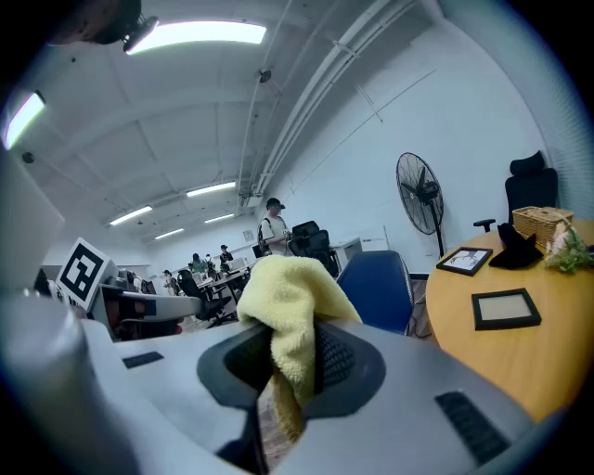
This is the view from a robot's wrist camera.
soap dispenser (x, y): not in view
the chair near (x=376, y=290) depth (from camera): 0.61 m
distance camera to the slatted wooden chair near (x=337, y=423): slatted wooden chair not found
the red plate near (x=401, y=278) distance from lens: no red plate in view
